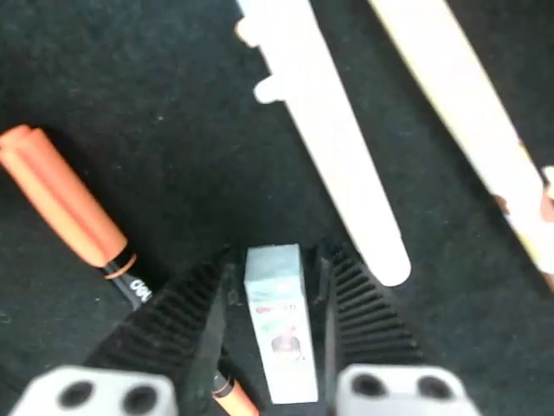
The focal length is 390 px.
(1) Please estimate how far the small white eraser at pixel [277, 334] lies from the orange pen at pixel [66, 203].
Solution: 0.070 m
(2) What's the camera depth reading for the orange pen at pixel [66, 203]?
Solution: 0.103 m
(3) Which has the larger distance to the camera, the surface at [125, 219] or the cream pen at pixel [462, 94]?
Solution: the surface at [125, 219]
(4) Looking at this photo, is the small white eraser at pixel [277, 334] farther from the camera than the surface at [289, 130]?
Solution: yes
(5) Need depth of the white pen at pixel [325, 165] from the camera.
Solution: 0.093 m
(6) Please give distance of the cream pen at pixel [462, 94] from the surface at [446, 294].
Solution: 0.067 m
